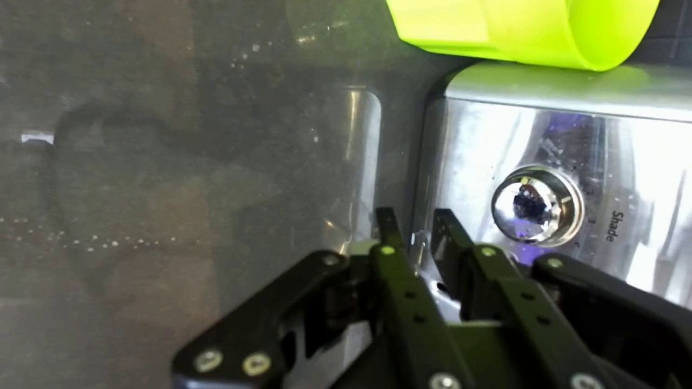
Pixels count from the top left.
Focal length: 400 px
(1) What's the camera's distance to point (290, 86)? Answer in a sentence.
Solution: The depth is 22.0 centimeters.
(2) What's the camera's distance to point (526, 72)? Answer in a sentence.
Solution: The depth is 19.9 centimeters.
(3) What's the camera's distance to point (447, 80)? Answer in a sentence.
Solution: The depth is 23.1 centimeters.
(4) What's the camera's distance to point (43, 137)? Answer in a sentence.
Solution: The depth is 16.5 centimeters.
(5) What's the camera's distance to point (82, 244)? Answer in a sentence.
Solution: The depth is 18.3 centimeters.
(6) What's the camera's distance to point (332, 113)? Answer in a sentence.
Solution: The depth is 23.9 centimeters.
